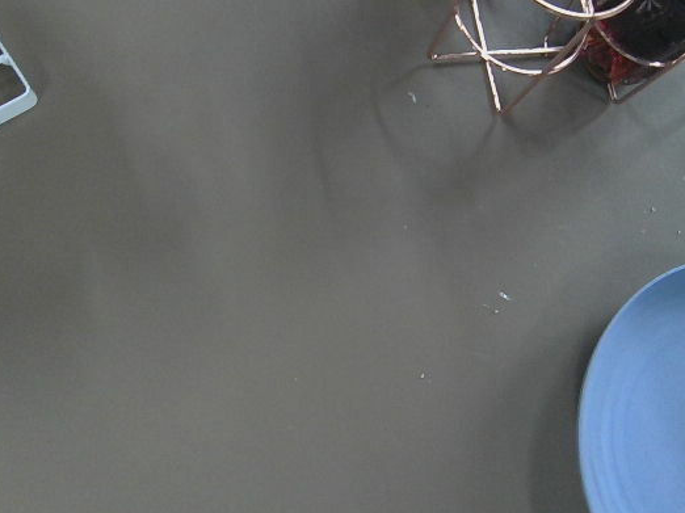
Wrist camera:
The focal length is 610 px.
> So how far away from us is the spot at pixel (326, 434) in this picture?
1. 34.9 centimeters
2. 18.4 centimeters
1. 34.9 centimeters
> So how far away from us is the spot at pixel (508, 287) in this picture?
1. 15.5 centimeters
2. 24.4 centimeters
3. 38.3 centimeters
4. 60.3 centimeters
3. 38.3 centimeters
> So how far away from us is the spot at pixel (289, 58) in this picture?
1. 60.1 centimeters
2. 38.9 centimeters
2. 38.9 centimeters
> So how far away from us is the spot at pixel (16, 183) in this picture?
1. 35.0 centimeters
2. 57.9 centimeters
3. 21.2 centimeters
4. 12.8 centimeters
1. 35.0 centimeters
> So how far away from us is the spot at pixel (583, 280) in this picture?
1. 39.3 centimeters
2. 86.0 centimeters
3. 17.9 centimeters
1. 39.3 centimeters
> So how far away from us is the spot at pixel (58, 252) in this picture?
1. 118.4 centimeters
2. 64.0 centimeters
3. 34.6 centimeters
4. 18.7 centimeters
3. 34.6 centimeters
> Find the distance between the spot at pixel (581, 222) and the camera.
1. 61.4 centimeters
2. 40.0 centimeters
2. 40.0 centimeters
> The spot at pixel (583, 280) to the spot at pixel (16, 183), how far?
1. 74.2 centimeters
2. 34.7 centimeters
2. 34.7 centimeters
